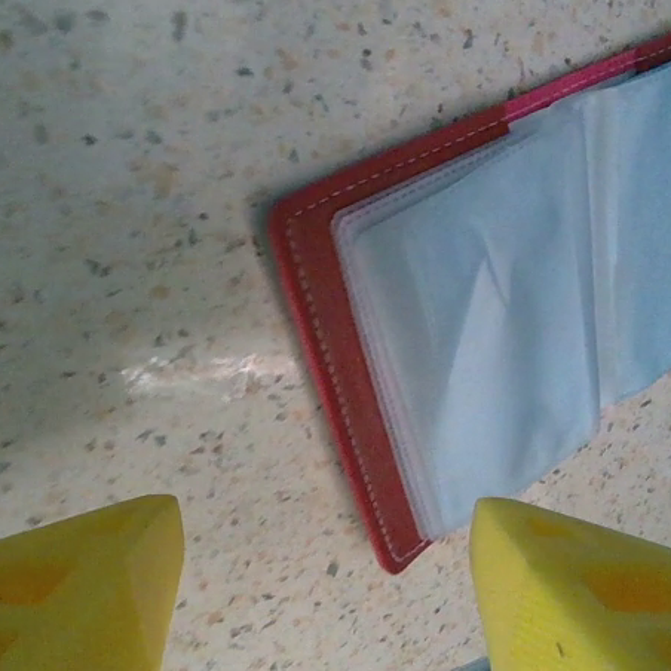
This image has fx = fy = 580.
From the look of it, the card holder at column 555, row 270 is 138mm from the camera.
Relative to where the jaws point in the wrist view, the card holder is 19mm up.
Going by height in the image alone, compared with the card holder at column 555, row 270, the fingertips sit lower.
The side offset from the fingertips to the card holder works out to 55mm to the right.
